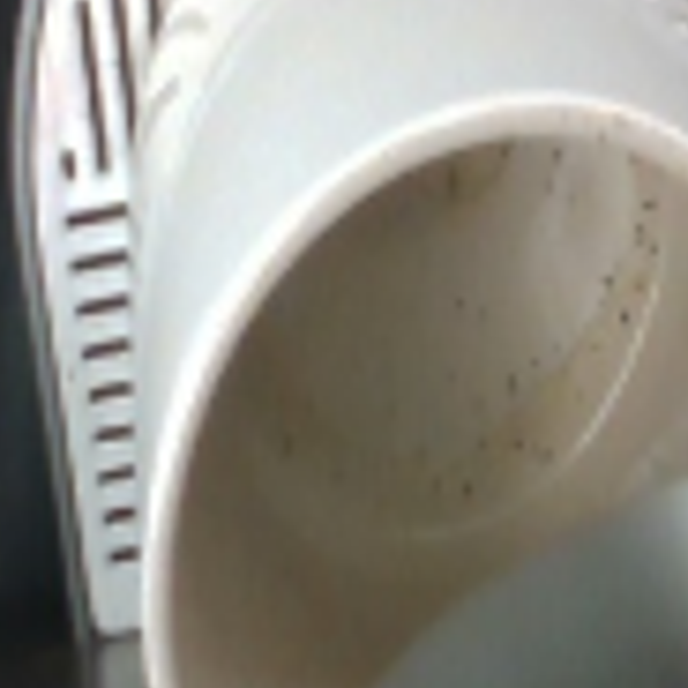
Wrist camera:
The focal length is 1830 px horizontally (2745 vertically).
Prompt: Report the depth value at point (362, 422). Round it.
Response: Looks like 32 cm.

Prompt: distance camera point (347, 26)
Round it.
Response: Roughly 25 cm.

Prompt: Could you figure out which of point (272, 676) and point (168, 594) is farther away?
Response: The farther one is point (272, 676).

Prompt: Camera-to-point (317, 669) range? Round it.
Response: It's about 30 cm away.

